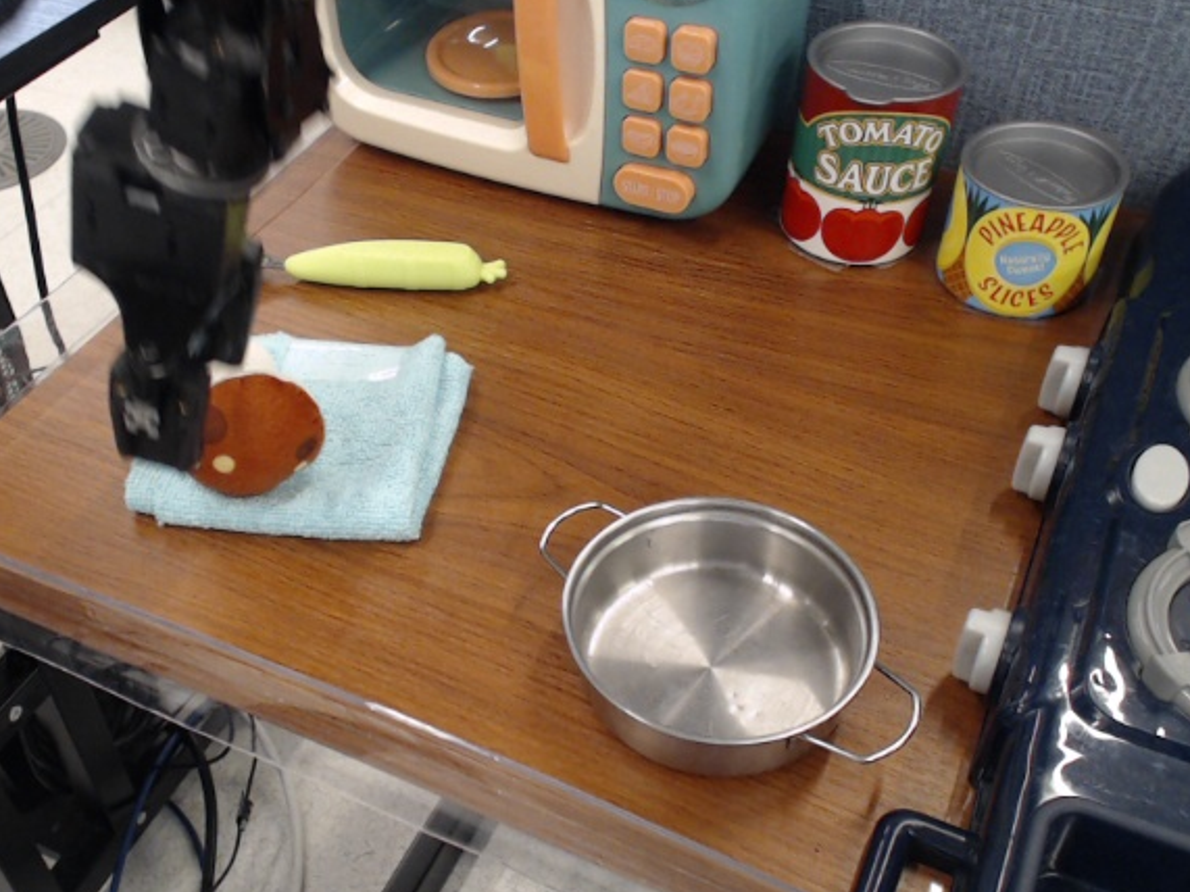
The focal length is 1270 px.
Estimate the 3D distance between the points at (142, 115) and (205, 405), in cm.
9.1
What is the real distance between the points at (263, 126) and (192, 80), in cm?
2.4
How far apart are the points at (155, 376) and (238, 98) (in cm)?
8.7
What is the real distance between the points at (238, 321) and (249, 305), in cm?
1.0
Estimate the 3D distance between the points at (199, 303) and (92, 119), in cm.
6.1
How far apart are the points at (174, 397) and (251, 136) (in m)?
0.085
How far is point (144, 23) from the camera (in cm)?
35.2
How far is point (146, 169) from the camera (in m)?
0.369
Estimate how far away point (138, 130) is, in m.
0.379
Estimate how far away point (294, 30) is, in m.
0.344
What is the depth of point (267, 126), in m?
0.362
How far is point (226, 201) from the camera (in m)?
0.372
